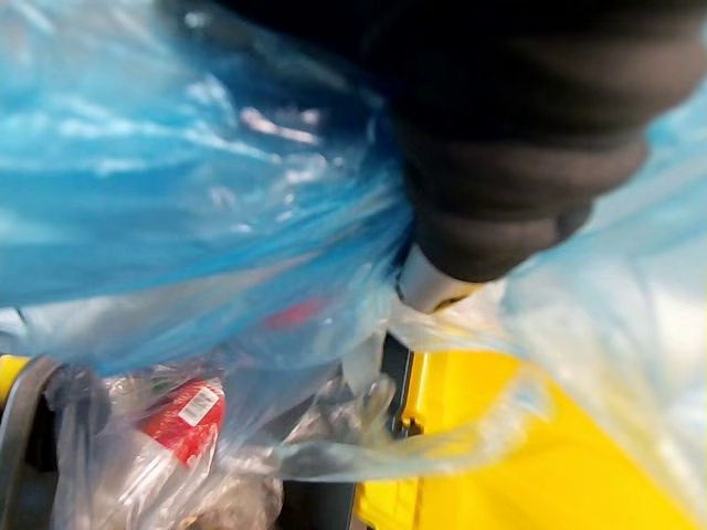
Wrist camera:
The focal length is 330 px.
Pixel [563, 190] sits 2.8 inches from the camera.
The direct distance between pixel [60, 56] and pixel [371, 139] works out to 2.7 inches.
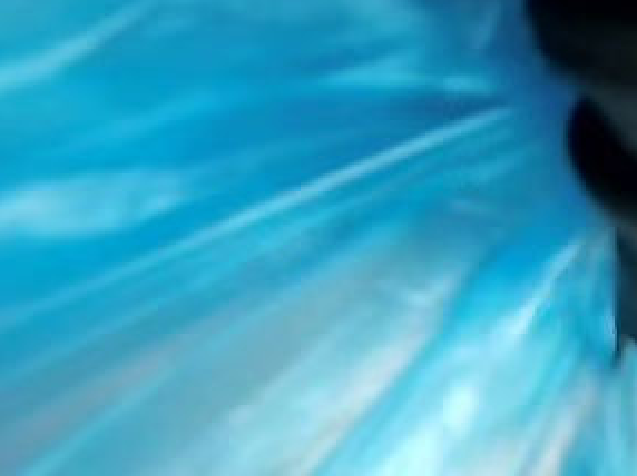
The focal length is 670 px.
Pixel [341, 236] sits 4.5 inches from the camera.
The direct distance between pixel [341, 236] and pixel [308, 36] works out to 1.2 inches.
